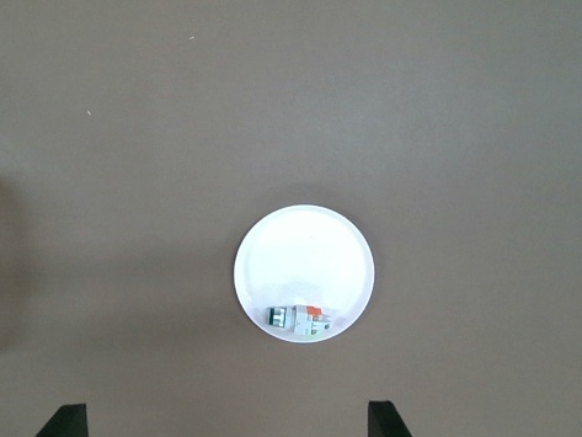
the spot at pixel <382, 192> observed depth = 25in.
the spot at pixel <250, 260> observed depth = 25in.
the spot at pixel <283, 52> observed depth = 25in.
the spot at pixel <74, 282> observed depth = 25in.
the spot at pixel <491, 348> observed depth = 26in.
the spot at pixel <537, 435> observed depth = 27in.
